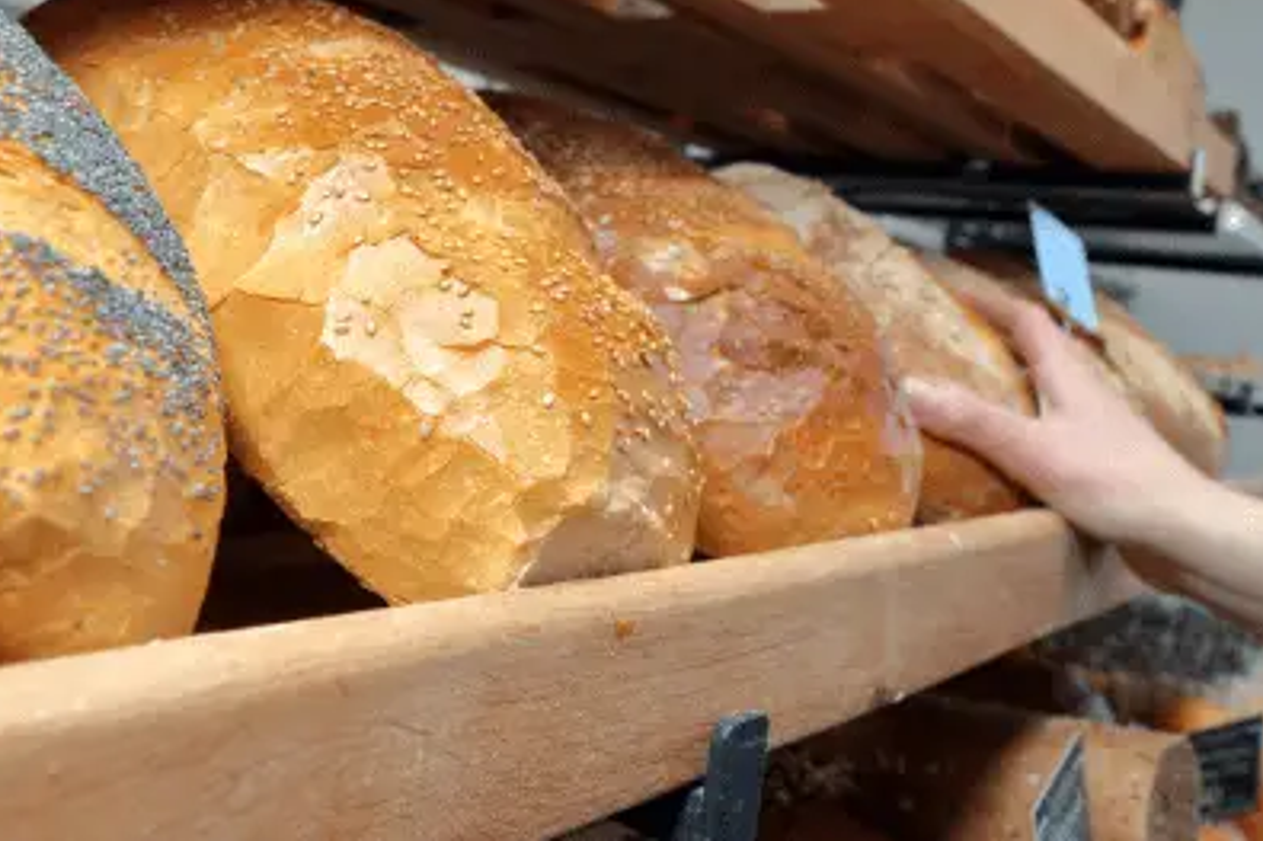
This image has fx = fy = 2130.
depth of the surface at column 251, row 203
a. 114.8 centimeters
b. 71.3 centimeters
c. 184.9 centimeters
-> b. 71.3 centimeters
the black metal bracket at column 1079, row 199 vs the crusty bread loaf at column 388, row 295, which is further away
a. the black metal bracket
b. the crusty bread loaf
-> a. the black metal bracket
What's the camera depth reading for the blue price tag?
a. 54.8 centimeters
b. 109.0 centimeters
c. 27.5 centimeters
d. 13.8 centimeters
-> b. 109.0 centimeters
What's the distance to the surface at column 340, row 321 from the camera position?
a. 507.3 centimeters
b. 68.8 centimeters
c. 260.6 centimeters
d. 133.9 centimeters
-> b. 68.8 centimeters
